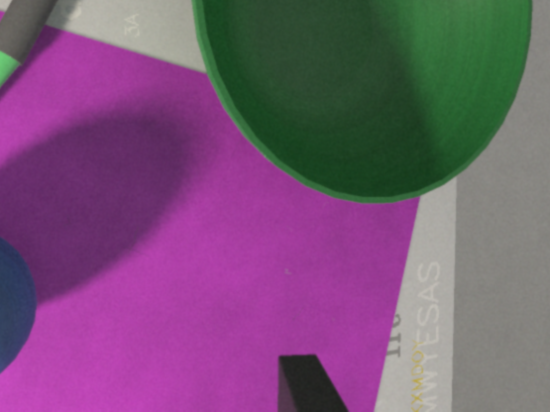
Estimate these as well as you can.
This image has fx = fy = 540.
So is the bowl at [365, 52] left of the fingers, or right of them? right
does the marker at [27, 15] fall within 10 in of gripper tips yes
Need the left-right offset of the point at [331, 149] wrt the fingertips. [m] right: 0.100
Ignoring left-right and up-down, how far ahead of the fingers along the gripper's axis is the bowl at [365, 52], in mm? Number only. 209
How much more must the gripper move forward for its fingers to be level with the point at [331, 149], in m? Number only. 0.176
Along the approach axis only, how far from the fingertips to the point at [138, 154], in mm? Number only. 162
